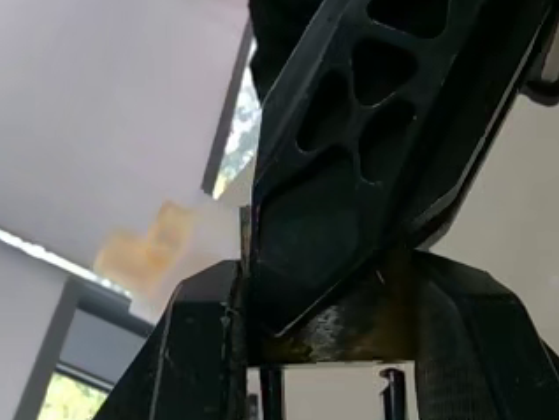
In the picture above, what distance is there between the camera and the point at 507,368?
2.75 inches

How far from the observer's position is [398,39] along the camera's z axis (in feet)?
0.29

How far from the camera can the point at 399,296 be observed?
96mm

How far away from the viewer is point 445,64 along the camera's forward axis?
0.09 m

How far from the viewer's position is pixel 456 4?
8.8 centimetres

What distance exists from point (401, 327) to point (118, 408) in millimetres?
43

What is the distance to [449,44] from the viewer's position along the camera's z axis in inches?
3.41

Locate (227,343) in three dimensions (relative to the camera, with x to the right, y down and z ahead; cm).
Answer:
(-0.6, 1.4, 7.3)

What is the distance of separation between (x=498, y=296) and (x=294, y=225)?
0.03m

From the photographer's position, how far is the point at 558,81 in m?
0.12

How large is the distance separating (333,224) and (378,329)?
0.053 ft

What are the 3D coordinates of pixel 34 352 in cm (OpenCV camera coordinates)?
(-31.7, 18.5, 88.7)

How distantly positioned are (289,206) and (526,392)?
0.133 feet

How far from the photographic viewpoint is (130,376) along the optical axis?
72 mm

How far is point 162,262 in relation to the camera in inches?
26.62

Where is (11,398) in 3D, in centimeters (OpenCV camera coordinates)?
(-32.7, 23.1, 83.4)

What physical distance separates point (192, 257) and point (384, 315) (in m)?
0.57
